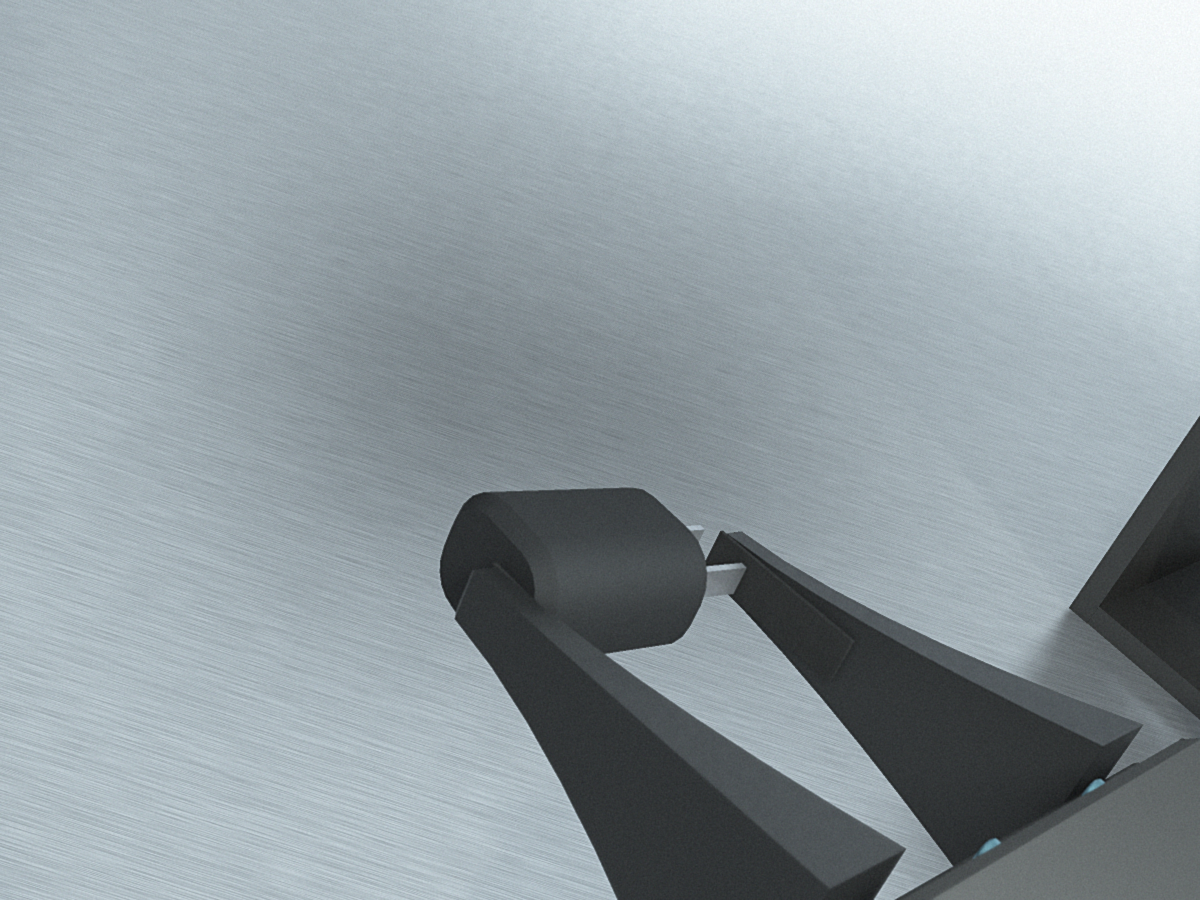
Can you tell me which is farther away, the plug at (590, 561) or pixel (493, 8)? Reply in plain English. Of the plug at (590, 561) and pixel (493, 8), the more distant from the viewpoint is pixel (493, 8).
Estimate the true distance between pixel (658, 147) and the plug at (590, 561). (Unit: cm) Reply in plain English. The 3D distance between pixel (658, 147) and the plug at (590, 561) comes to 127.4 centimeters.
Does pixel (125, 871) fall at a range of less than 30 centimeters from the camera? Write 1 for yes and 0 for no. 0
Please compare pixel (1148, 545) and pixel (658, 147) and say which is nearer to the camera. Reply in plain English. Between pixel (1148, 545) and pixel (658, 147), the one that comes first in depth is pixel (1148, 545).
